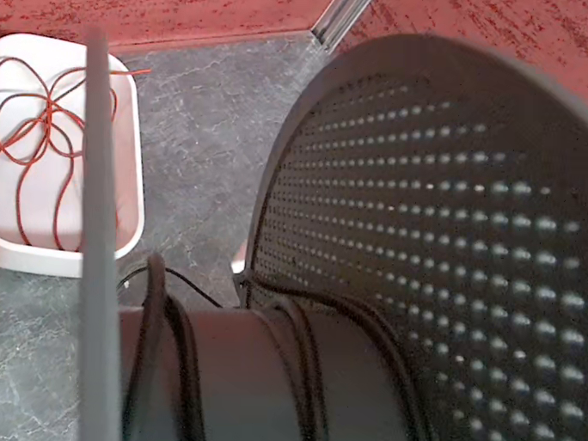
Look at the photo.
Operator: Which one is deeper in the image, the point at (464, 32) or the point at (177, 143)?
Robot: The point at (464, 32), by depth.
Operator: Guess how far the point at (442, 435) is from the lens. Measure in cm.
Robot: Approximately 12.4 cm.
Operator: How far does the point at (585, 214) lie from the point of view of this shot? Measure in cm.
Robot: Maybe 9.4 cm.
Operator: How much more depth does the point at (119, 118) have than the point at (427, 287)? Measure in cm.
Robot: The point at (119, 118) is 47.1 cm farther back.
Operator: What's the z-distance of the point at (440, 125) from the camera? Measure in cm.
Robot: That's 12.1 cm.
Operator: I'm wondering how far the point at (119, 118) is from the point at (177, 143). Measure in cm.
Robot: It comes to 9.7 cm.
